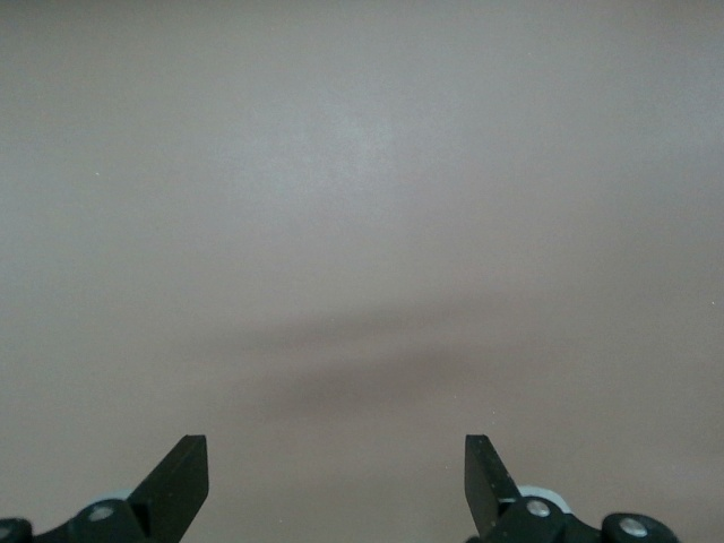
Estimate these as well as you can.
[INFO] the surface at 136,158 distance from viewpoint: 548 millimeters
[INFO] point-to-point distance the surface at 136,158–the surface at 652,68: 664 millimeters
[INFO] depth of the surface at 299,85: 543 millimeters
[INFO] depth reading for the surface at 567,250: 584 millimeters
[INFO] sensor-to-surface at 27,308 distance: 569 millimeters
[INFO] the surface at 637,322 distance to camera: 601 millimeters
[INFO] estimated depth of the surface at 505,364: 604 millimeters
